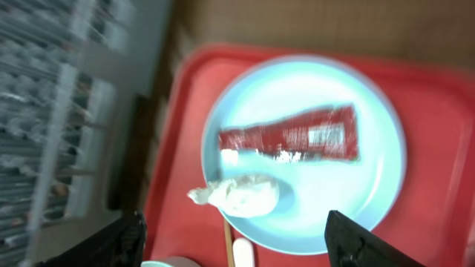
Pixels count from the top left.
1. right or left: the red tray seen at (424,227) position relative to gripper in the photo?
right
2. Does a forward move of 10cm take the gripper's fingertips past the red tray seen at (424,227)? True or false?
true
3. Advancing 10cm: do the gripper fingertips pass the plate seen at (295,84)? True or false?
false
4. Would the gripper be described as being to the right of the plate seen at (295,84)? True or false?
false
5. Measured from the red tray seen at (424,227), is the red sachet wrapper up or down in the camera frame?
up
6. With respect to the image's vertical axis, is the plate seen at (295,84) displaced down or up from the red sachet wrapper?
up
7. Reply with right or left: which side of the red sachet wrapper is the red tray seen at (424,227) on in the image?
right
